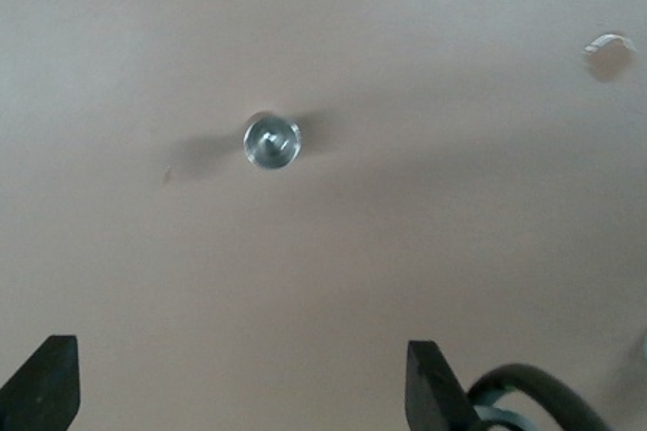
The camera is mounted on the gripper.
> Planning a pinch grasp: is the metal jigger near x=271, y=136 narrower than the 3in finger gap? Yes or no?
Yes
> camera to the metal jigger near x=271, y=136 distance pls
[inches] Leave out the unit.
20.1
